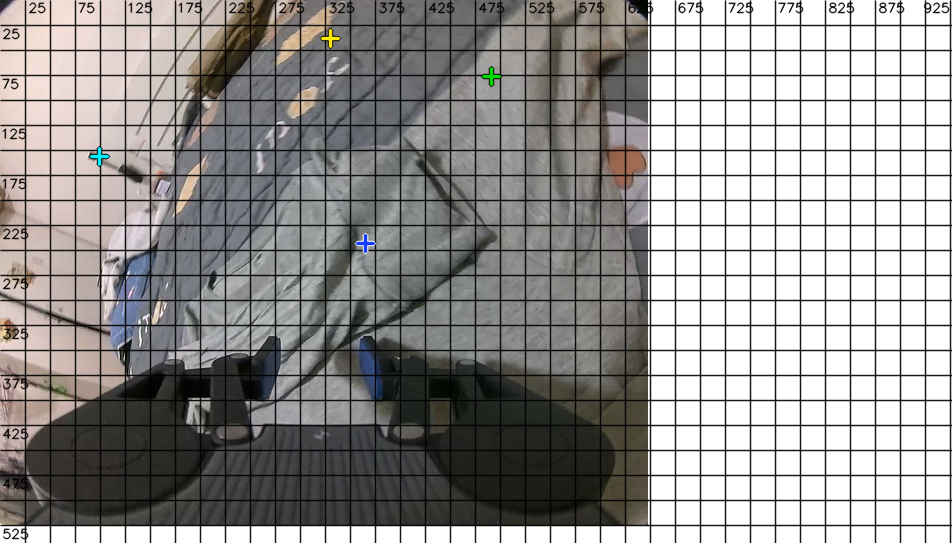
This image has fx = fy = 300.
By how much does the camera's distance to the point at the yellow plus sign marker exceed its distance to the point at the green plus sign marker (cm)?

~27.7 centimeters

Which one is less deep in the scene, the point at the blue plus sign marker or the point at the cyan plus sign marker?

the point at the blue plus sign marker

